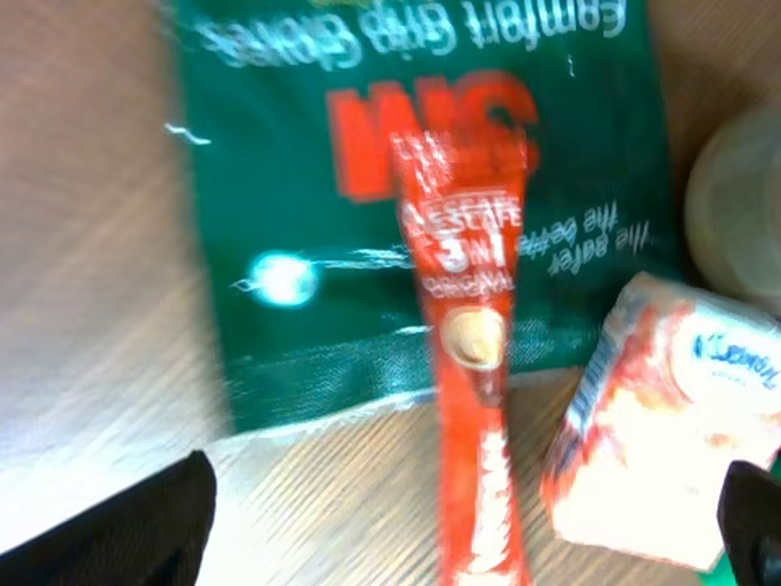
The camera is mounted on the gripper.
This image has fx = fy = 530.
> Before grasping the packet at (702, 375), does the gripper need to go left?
no
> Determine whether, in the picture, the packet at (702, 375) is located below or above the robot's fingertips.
above
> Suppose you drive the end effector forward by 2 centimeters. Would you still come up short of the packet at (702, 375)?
yes
